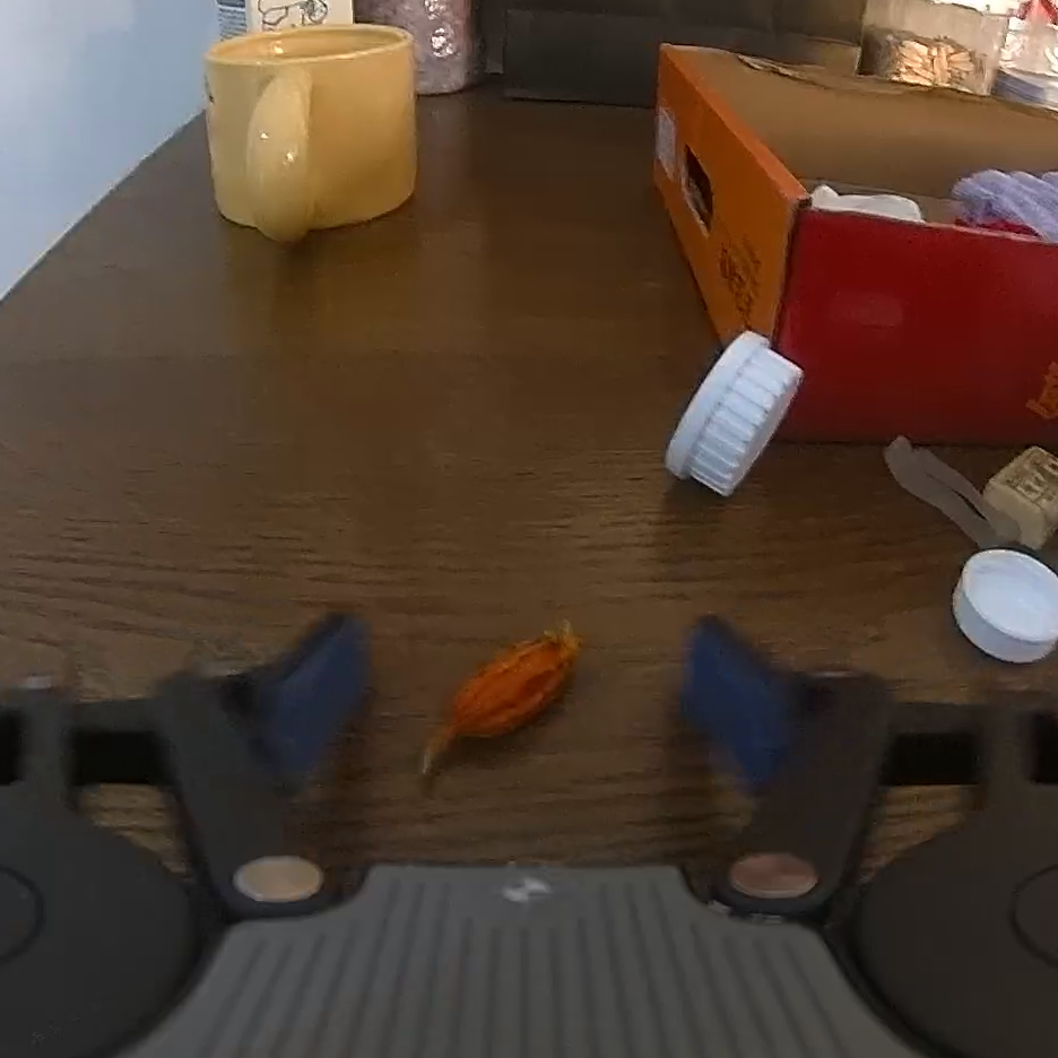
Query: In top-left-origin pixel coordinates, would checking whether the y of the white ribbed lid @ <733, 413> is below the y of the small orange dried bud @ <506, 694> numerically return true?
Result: Yes
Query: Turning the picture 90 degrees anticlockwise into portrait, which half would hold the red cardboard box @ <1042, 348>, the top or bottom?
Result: Top
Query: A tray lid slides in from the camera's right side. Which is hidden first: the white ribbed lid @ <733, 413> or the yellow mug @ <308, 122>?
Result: The white ribbed lid
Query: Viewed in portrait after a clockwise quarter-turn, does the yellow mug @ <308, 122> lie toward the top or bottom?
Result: Top
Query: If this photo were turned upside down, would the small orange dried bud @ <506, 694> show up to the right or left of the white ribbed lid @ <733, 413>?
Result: Right
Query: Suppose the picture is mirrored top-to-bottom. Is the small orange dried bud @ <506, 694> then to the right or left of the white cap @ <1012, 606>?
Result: Left
